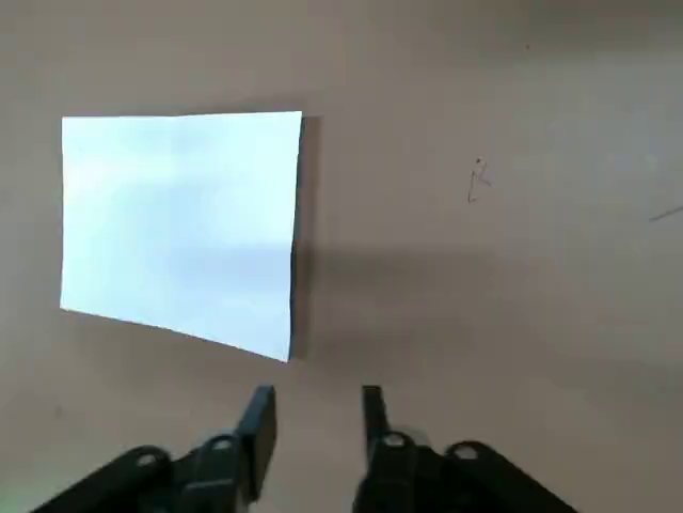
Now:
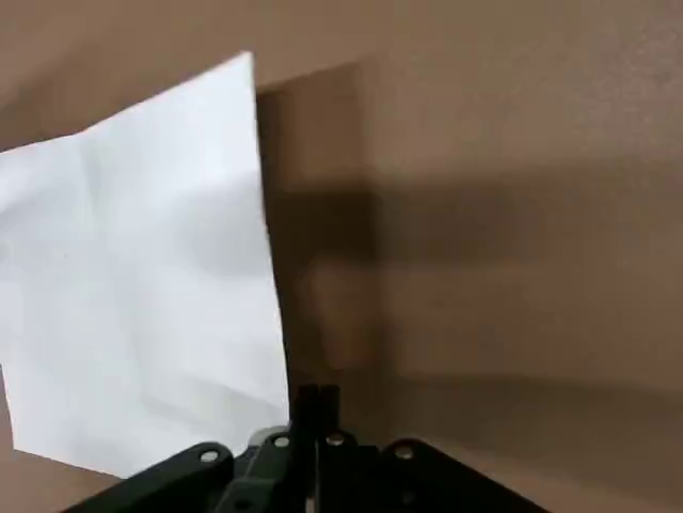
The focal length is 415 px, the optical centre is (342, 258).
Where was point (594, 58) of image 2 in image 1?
[404, 137]
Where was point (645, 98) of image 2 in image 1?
[417, 154]
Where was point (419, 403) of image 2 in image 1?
[327, 269]
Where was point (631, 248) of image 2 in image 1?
[410, 205]
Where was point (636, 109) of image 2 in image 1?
[415, 157]
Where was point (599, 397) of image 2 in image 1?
[395, 263]
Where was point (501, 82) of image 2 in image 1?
[375, 139]
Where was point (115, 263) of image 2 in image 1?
[177, 192]
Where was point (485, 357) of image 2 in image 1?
[357, 247]
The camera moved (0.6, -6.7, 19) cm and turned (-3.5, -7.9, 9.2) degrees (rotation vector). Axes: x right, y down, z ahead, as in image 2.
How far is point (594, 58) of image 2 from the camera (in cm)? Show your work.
In image 1: (404, 137)
Lens distortion: small
Without the rotation = (404, 137) rotated by (3.5, 7.9, -9.2) degrees = (442, 92)
Disparity in x = 442 - 594 = -152 px
Pixels from centre = 442 - 342 = 100 px
Depth = (focal length * move right - pixels from centre * move ahead) / disparity = (415 * 0.6 - 100 * 19) / (-152) = (249 - 1900) / (-152) = -1651 / (-152) = 10.9 cm
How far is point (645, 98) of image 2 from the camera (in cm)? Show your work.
In image 1: (417, 154)
Lens distortion: small
Without the rotation = (417, 154) rotated by (3.5, 7.9, -9.2) degrees = (459, 107)
Disparity in x = 459 - 645 = -186 px
Pixels from centre = 459 - 342 = 117 px
Depth = (focal length * move right - pixels from centre * move ahead) / disparity = (415 * 0.6 - 117 * 19) / (-186) = (249 - 2223) / (-186) = -1974 / (-186) = 10.6 cm
